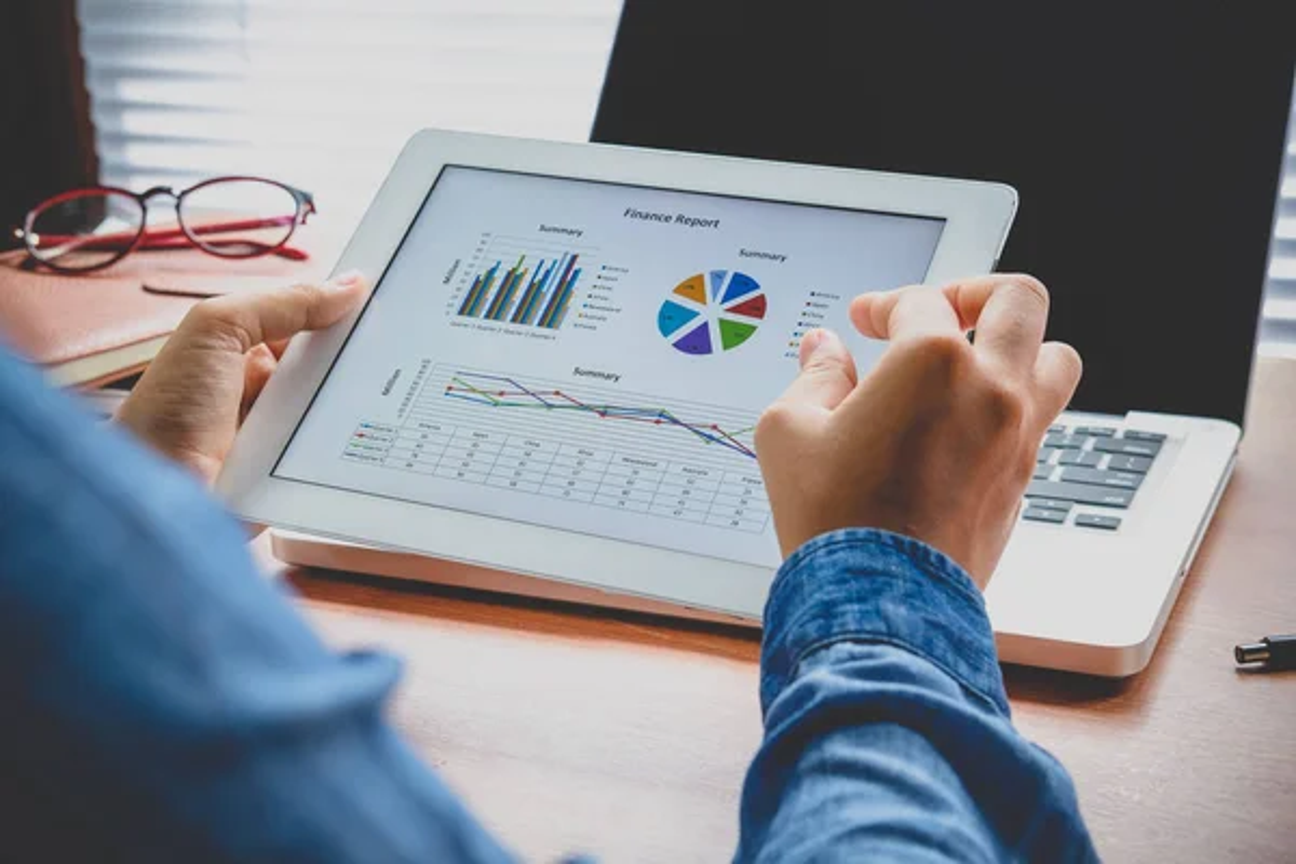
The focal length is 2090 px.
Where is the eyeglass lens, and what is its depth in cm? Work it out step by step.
Location: (238, 217)
Opposite edges: (180, 217), (297, 217)
Apparent span = 297 - 180 = 117 px
Physical span ≈ 6.1 cm
Distance = focal length × physical span / apparent span = 2090 × 6.1 / 117 = 109.0 cm
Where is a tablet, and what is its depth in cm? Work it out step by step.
Location: (588, 353)
Opposite edges: (219, 482), (1016, 197)
Apparent span = √((1016 - 219)² + (482 - 197)²) = 846 px
Physical span ≈ 27.6 cm
Distance = focal length × physical span / apparent span = 2090 × 27.6 / 846 = 68.2 cm
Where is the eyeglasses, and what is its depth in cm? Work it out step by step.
Location: (195, 223)
Opposite edges: (14, 234), (314, 210)
Apparent span = √((314 - 14)² + (234 - 210)²) = 301 px
Physical span ≈ 15.2 cm
Distance = focal length × physical span / apparent span = 2090 × 15.2 / 301 = 105.5 cm
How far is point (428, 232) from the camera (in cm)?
72.7
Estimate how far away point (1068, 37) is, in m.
0.804
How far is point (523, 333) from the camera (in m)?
0.689
